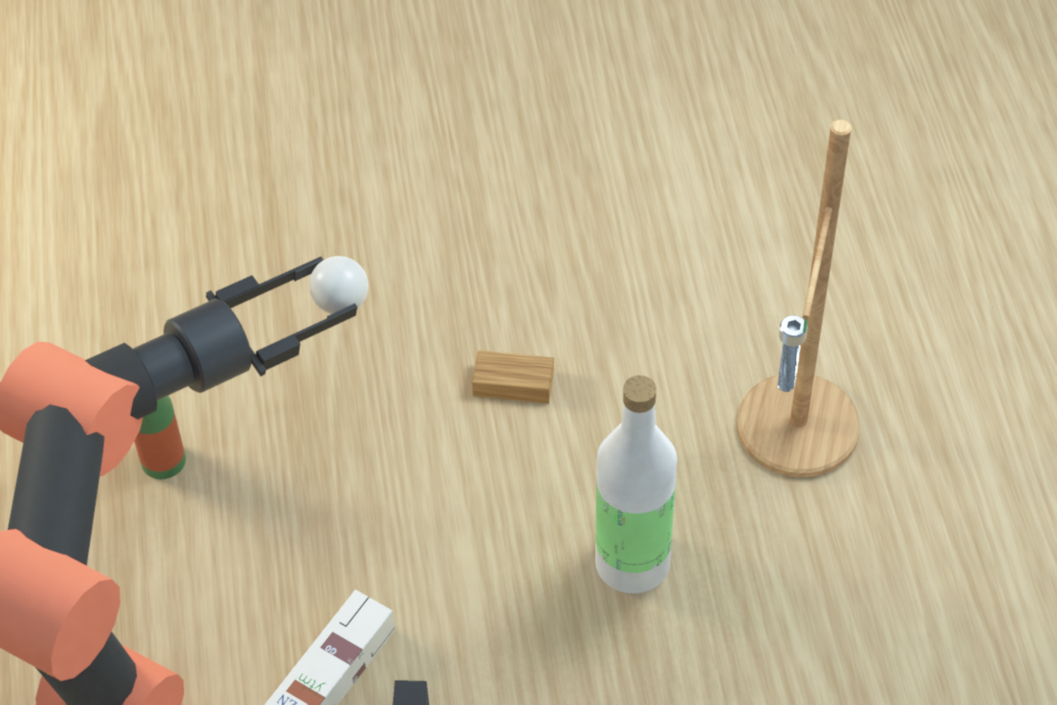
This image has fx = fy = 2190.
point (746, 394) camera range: 2.33 m
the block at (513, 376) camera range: 2.33 m
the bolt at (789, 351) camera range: 1.99 m
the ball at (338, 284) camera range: 2.08 m
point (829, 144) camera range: 1.95 m
